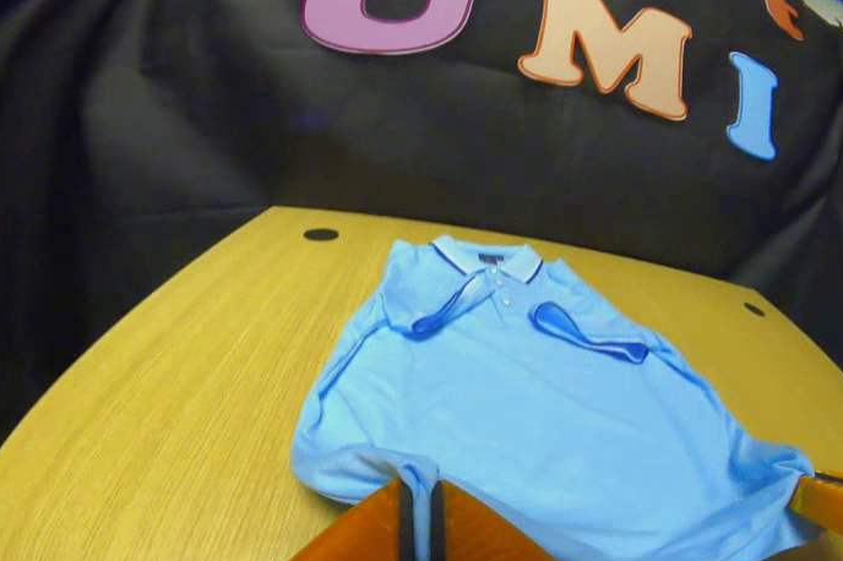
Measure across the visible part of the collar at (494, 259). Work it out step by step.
True size ≈ 14.9 cm
Edges: (438, 252), (542, 265)
Size in pixels = √((542 − 438)² + (265 − 252)²) = 105 px
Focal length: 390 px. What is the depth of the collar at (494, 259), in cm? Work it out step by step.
Distance from the camera = focal length × true size ÷ size in pixels = 390 × 14.9 ÷ 105 = 55.3 cm
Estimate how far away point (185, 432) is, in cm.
22.0
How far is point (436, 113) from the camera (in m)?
0.523
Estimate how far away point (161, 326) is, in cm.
30.9
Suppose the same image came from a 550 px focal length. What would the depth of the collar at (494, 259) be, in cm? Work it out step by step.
Distance from the camera = focal length × true size ÷ size in pixels = 550 × 14.9 ÷ 105 = 78.0 cm
